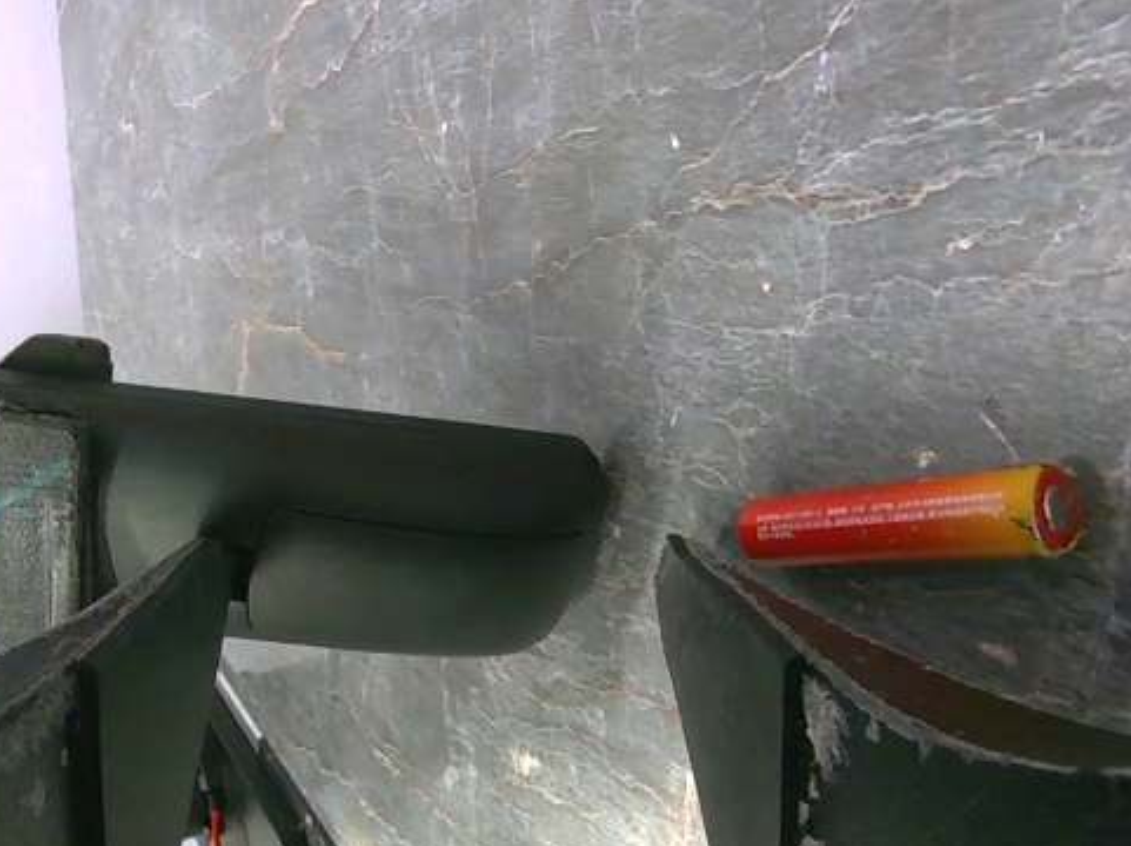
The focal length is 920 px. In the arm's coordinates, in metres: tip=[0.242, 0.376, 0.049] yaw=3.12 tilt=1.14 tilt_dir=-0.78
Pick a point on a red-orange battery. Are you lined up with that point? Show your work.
Red-orange battery: at (1024, 511)
Going straight down, the gripper lands at: (455, 556)
Gap right in the image: about 0.074 m
Gap up in the image: about 0.021 m
Image right, in the arm's axes = (cos(yaw), sin(yaw)) = (cos(3.12), sin(3.12)) = (-1.000, 0.022)
Image up, in the arm's axes = (-sin(yaw), cos(yaw)) = (-0.022, -1.000)
Move = gap right * image right + gap up * image up = 0.074 * (-1.000, 0.022) + 0.021 * (-0.022, -1.000) = (-0.074, -0.019) m
Goal = tip + move = (0.242, 0.376) + (-0.074, -0.019) = (0.168, 0.357) m
Length of the move = sqrt((-0.074)^2 + (-0.019)^2) = 0.076 m
Lined up (within 0.02 m)? 0.076 >= 0.02, so no
